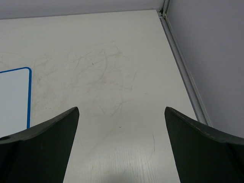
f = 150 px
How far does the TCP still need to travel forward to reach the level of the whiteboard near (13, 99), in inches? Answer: 7in
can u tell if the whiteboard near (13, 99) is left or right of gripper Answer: left
